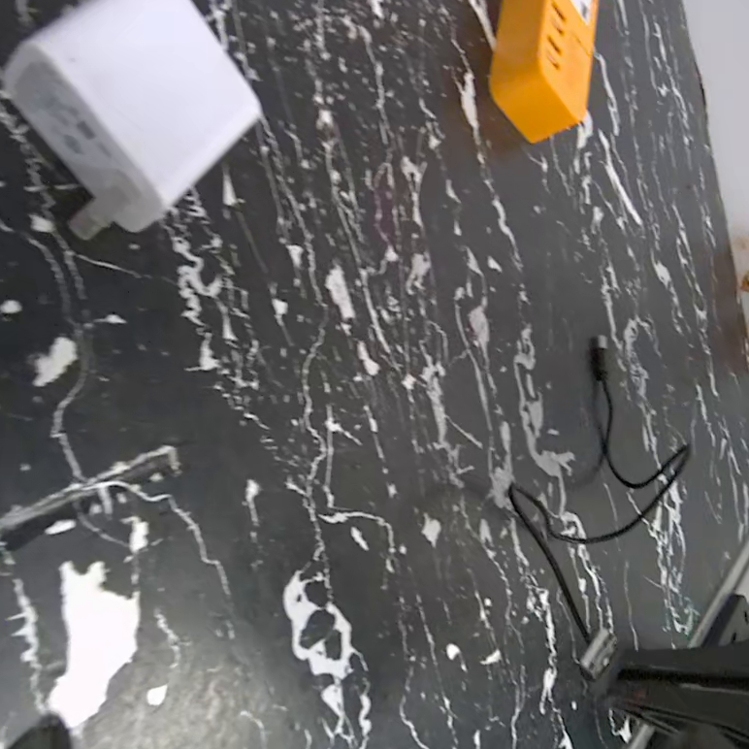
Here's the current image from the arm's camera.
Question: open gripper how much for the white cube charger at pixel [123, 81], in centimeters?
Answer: The span of the white cube charger at pixel [123, 81] from edge to edge is 5.6 cm.

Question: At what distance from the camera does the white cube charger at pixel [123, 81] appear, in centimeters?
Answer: The white cube charger at pixel [123, 81] sits 17.4 cm from the camera.

